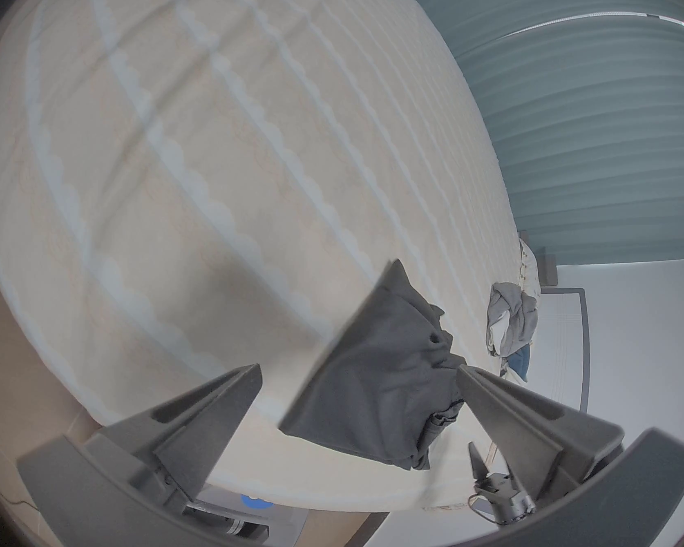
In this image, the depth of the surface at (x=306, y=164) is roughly 174 mm.
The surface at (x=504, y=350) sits 475 mm from the camera.
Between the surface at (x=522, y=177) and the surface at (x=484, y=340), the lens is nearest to the surface at (x=484, y=340).
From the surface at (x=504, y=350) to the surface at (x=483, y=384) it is 593 mm.
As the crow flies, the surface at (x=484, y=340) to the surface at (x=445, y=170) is 448 mm.
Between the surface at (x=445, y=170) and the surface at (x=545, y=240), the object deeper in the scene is the surface at (x=545, y=240).
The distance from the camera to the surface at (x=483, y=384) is 66 mm.
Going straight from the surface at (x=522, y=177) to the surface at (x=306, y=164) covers 1651 mm.
